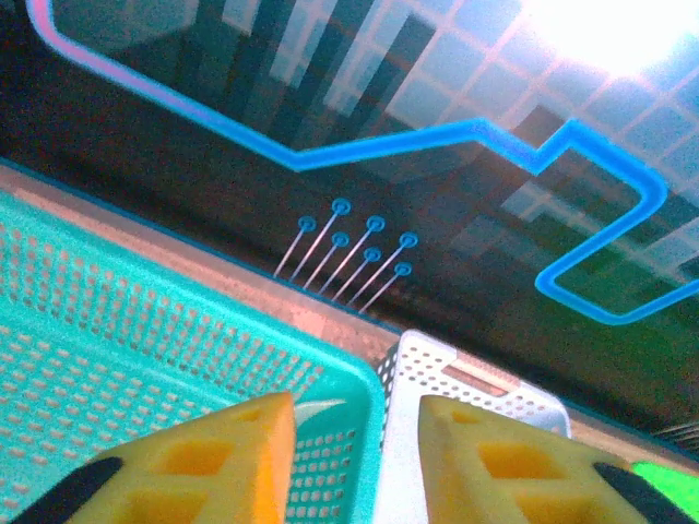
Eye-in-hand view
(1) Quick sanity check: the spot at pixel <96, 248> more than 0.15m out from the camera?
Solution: Yes.
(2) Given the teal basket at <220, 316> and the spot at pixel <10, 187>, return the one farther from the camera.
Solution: The spot at pixel <10, 187> is the more distant one.
